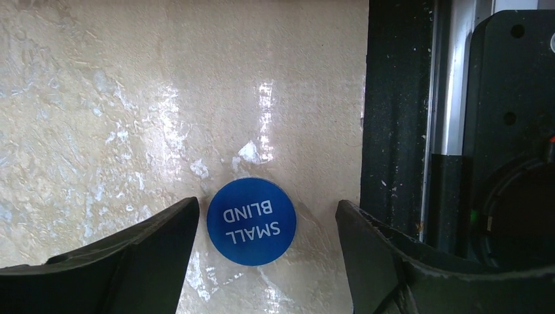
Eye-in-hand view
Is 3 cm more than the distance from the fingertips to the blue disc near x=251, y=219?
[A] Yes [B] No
A
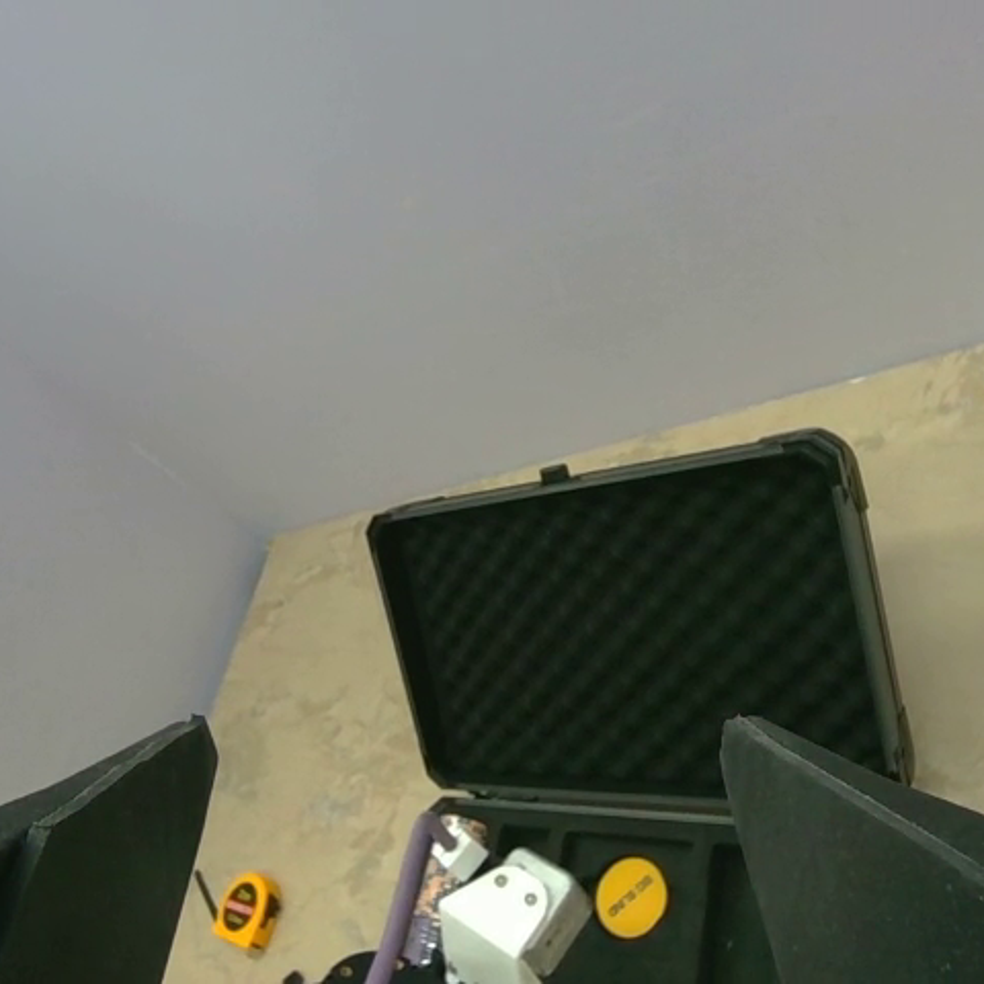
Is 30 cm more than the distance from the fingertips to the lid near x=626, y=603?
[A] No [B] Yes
A
